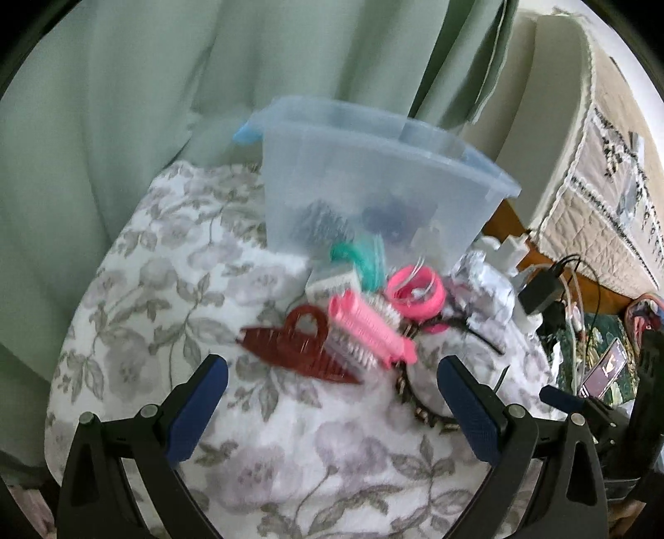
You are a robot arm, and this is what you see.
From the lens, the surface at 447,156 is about 35.4cm away.
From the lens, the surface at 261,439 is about 17.0cm away.
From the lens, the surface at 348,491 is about 15.1cm away.
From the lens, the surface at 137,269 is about 25.0cm away.
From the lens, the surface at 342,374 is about 21.2cm away.
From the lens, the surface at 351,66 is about 31.4cm away.
